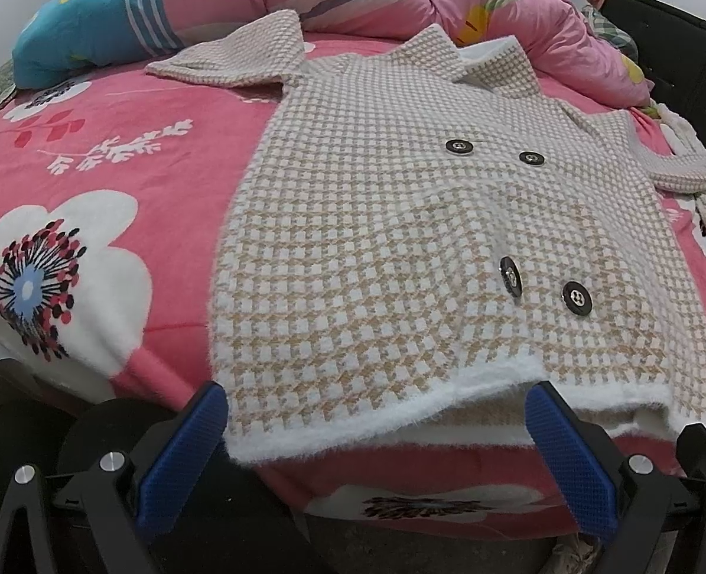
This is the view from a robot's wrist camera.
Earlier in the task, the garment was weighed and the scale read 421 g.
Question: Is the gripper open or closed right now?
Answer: The gripper is open.

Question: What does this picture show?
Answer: It shows a beige and white checked garment laid out on a pink floral bed, with a gripper's blue-padded fingers in front of it.

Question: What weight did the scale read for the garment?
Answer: 421 g

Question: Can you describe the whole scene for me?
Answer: A fuzzy beige and white checked garment with a collar and dark buttons is spread out on a bed with a pink floral cover. Colourful bedding is bunched up at the far side of the bed. Two gripper fingers with blue pads reach in from the bottom of the view.

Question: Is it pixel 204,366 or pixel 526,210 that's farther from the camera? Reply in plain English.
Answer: Pixel 526,210 is further away.

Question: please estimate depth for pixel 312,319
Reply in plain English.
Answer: Maybe 8.0 in.

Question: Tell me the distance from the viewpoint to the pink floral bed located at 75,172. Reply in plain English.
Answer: The pink floral bed located at 75,172 sits about 11.2 in away.

